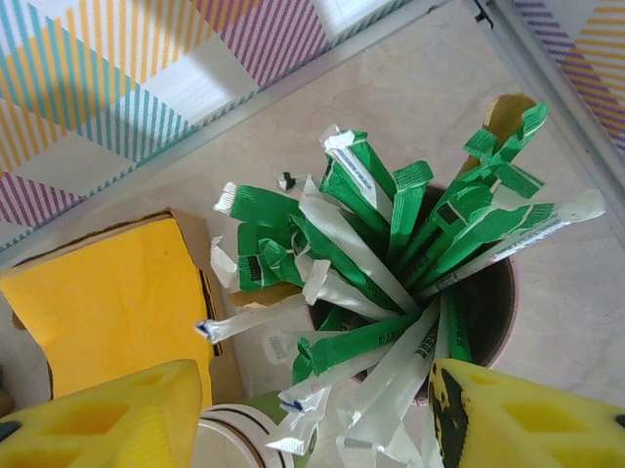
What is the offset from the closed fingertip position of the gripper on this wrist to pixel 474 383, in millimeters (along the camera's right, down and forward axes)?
(31, -6, -18)

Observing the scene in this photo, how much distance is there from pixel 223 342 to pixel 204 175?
17.9 cm

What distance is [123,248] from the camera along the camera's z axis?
1.195ft

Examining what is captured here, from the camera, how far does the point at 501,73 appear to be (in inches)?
13.33

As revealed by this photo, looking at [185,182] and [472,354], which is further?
[185,182]

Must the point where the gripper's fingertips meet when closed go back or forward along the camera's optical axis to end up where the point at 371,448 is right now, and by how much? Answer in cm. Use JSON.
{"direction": "forward", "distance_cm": 3.1}

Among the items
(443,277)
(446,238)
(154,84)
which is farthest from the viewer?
(154,84)

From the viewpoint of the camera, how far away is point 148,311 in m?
0.37

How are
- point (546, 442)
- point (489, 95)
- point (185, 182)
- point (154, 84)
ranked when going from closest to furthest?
point (546, 442) < point (489, 95) < point (154, 84) < point (185, 182)

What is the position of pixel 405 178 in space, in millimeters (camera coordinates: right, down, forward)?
(36, -21, 140)

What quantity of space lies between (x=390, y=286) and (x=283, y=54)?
292mm

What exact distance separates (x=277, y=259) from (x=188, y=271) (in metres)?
0.24

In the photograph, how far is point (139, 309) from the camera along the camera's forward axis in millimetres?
368

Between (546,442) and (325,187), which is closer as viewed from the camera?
(546,442)

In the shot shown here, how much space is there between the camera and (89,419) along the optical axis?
71 millimetres

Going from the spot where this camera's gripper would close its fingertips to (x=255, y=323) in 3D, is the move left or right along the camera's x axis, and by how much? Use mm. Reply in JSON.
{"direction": "left", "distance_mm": 23}

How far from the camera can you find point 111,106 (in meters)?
0.37

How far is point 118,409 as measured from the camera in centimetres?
6.9

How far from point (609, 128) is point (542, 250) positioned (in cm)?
13.7

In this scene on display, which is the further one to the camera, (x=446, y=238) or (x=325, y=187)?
(x=446, y=238)

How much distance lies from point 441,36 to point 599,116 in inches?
6.29

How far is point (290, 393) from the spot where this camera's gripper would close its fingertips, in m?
0.05

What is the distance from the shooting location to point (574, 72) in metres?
0.35

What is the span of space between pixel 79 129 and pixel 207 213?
14.9cm

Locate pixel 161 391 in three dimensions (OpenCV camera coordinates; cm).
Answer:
(-2.8, 3.0, 7.4)

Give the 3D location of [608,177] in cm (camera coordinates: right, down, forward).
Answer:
(25.2, -4.8, 31.8)

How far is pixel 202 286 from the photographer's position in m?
0.36
